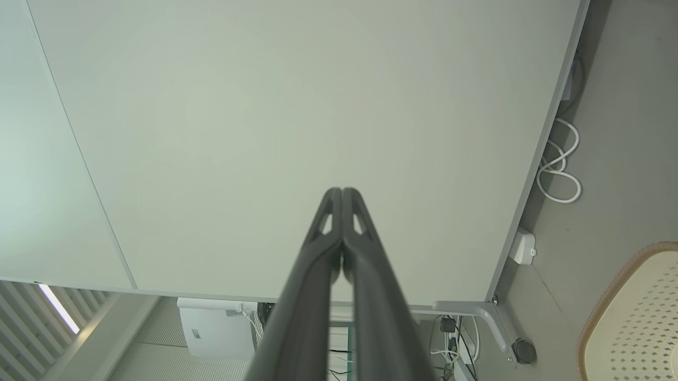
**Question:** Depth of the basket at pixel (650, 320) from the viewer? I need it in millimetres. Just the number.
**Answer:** 401

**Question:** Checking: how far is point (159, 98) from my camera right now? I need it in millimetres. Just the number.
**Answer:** 664

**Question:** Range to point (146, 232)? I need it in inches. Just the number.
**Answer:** 34

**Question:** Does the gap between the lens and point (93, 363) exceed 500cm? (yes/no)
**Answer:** no

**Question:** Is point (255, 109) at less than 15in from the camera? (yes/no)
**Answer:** no

